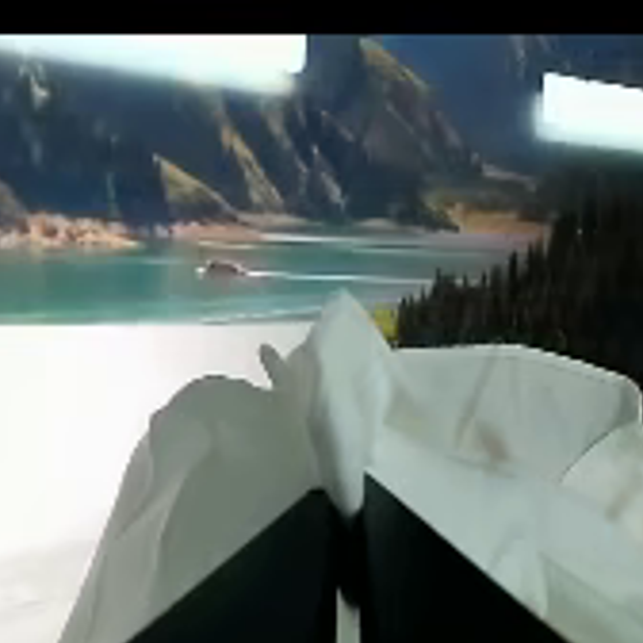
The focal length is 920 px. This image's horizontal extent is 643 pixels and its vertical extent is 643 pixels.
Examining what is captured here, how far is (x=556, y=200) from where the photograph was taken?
606 millimetres

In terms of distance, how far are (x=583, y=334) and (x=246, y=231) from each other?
0.871 feet

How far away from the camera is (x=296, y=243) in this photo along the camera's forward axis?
0.497 meters

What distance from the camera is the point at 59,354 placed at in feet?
1.413

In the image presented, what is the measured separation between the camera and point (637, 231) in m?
0.648

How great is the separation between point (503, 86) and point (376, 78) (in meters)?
0.097

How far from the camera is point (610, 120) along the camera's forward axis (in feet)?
2.068

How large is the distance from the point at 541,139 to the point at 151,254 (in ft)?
0.913

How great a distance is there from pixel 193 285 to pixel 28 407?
10.0cm

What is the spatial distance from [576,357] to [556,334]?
0.079 feet

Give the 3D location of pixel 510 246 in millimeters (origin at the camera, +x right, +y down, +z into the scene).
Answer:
(120, -47, 584)

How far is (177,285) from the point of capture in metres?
0.461

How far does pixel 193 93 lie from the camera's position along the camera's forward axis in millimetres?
464

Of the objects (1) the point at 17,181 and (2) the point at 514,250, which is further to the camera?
(2) the point at 514,250

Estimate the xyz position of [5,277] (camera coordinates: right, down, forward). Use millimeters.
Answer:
(-143, -20, 419)

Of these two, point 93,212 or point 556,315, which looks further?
point 556,315

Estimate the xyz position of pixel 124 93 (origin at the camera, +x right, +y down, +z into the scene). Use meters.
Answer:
(-0.094, -0.109, 0.446)

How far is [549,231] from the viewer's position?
603mm

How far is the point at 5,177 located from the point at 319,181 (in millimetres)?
165

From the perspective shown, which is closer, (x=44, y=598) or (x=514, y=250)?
(x=44, y=598)

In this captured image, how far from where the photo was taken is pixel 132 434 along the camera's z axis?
1.472ft
